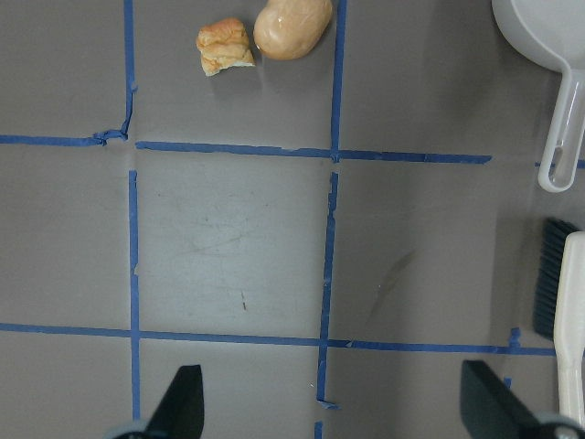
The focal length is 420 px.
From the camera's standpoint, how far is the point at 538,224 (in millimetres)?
510

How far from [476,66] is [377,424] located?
0.461 meters

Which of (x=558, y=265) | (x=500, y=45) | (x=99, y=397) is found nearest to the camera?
(x=500, y=45)

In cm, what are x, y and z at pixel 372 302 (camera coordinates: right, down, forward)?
(9.7, 10.1, 52.9)

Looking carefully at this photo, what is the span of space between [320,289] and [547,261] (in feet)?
0.917

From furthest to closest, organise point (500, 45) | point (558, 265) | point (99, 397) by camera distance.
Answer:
1. point (99, 397)
2. point (558, 265)
3. point (500, 45)

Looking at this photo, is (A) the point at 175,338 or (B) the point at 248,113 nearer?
(B) the point at 248,113

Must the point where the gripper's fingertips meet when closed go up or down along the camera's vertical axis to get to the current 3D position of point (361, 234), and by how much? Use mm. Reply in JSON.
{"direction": "up", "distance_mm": 41}

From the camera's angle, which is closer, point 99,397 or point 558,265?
point 558,265

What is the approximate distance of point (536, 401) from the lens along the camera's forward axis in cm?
55.1

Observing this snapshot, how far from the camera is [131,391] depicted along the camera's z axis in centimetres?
55.4

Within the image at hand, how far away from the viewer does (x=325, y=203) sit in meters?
0.508

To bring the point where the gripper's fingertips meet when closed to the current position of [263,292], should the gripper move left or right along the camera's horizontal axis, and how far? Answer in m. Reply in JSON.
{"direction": "left", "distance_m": 0.051}

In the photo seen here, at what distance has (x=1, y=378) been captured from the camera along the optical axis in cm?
55.1

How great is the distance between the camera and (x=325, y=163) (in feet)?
1.640

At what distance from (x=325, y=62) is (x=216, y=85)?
128 mm

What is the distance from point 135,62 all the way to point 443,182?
15.05 inches

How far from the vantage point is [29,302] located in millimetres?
533

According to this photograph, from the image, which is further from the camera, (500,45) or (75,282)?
(75,282)

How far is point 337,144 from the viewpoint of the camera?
496 millimetres

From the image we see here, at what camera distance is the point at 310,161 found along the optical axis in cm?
50.0

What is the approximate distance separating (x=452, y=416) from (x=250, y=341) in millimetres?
282

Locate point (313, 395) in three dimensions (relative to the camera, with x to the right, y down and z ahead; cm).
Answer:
(2.4, 22.7, 55.2)

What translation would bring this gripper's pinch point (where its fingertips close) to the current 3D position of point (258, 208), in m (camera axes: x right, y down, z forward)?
(-0.057, -0.072, 0.350)

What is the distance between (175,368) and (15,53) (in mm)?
420

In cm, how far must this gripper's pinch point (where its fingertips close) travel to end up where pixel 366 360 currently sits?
40.9

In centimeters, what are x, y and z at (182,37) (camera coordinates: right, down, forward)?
(-12.7, -20.6, 47.7)
